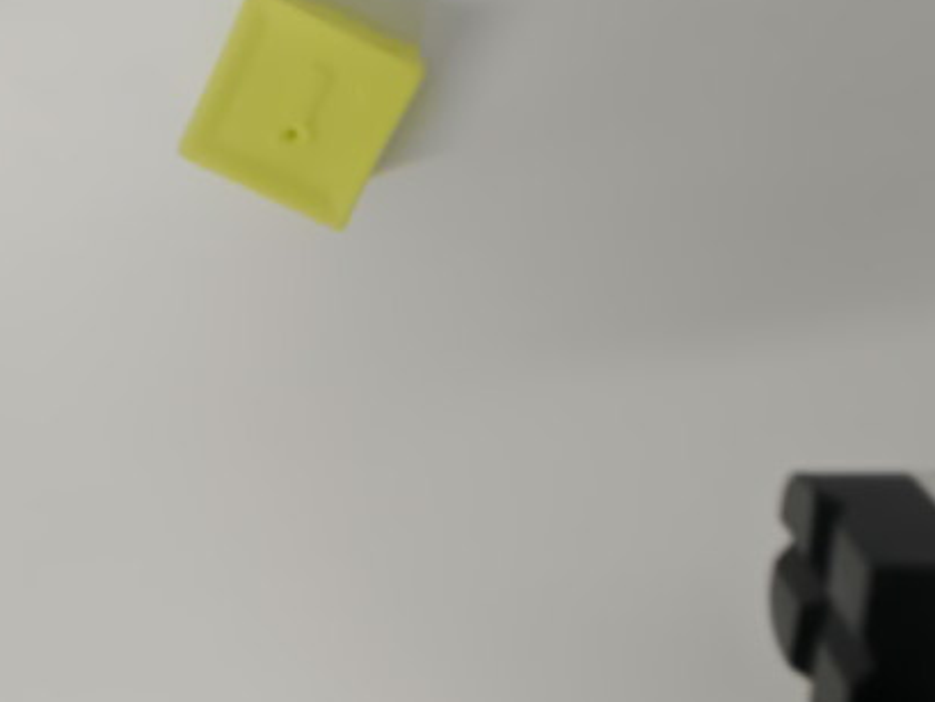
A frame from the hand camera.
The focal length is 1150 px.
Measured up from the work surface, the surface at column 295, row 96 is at 5.0 cm.
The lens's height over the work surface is 37.2 cm.
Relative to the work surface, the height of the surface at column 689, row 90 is 0.0 cm.
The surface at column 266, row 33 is 5.2 cm above the work surface.
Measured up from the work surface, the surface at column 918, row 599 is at 29.1 cm.
